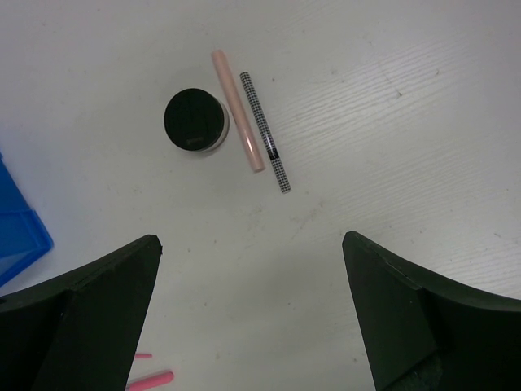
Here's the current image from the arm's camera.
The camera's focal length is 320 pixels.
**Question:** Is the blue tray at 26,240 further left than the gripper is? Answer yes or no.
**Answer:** yes

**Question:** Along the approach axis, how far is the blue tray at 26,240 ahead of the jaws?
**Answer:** 11.6cm

